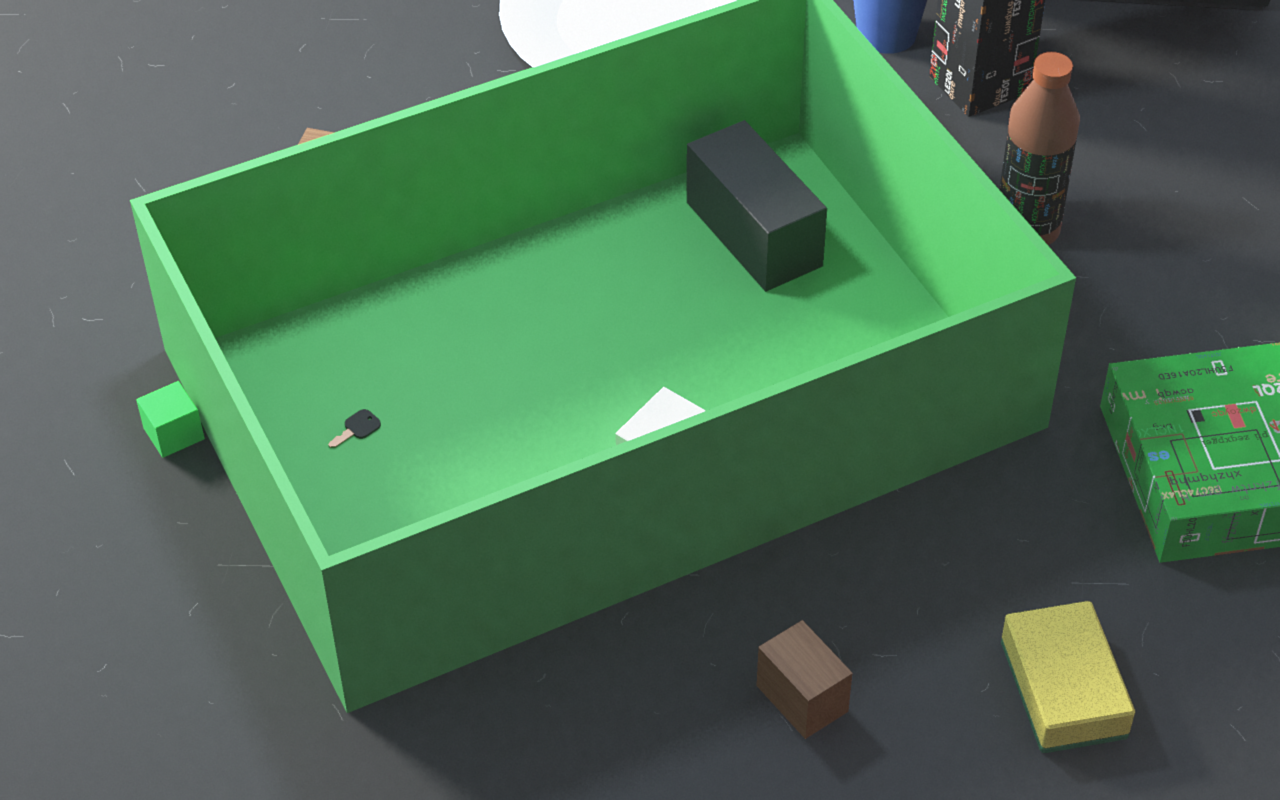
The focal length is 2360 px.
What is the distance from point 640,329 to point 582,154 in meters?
0.165

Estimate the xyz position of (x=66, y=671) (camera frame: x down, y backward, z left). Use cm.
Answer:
(19.9, -172.9, 42.0)

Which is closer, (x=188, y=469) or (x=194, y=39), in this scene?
(x=188, y=469)

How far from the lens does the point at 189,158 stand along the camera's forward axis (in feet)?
6.868

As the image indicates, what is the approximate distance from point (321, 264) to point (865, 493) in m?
0.489

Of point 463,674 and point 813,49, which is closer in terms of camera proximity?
point 463,674

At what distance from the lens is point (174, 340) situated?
186.2 centimetres

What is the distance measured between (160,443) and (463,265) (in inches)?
12.15

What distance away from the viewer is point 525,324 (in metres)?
1.952

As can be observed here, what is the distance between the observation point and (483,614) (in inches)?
66.78

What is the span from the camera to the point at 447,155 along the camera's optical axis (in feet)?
6.311

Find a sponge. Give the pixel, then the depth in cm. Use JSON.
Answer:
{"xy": [1067, 677], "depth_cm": 167.7}

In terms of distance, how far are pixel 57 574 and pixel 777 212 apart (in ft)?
2.106

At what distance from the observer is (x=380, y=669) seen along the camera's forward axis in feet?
5.526

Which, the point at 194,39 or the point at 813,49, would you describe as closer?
the point at 813,49

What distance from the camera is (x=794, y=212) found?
6.357 feet

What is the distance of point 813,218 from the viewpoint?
6.369 feet

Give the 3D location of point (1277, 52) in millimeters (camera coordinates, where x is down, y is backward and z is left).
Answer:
(-321, -2177, -589)
